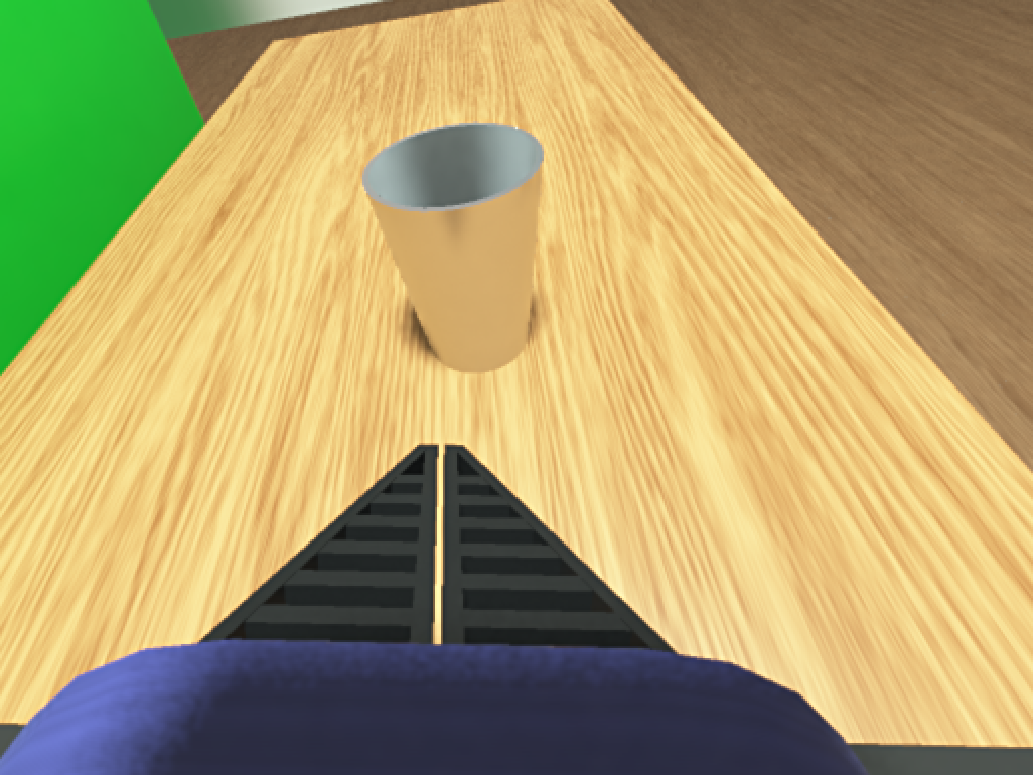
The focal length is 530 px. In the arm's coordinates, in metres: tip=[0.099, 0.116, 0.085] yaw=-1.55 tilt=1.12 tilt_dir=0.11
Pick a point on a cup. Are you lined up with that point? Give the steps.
Cup: pixel (466, 244)
Going straight down, the gripper lands at: (491, 640)
Error right in the image ≈ 0.005 m, after correcting for the viewing angle (in raw pixels, the point is left of the landing spot)
Error up in the image ≈ 0.121 m
Image right, in the arm's axes = (cos(yaw), sin(yaw)) = (cos(-1.55), sin(-1.55)) = (0.021, -1.000)
Image up, in the arm's axes = (-sin(yaw), cos(yaw)) = (1.000, 0.021)
Move = error right × image right + error up × image up = 0.005 × (0.021, -1.000) + 0.121 × (1.000, 0.021) = (0.121, -0.002) m
Goal = tip + move = (0.099, 0.116) + (0.121, -0.002) = (0.220, 0.114) m
Length of the move = √(0.121² + (-0.002)²) = 0.121 m
Lined up (within 0.02 m)? 0.121 ≥ 0.02, so no
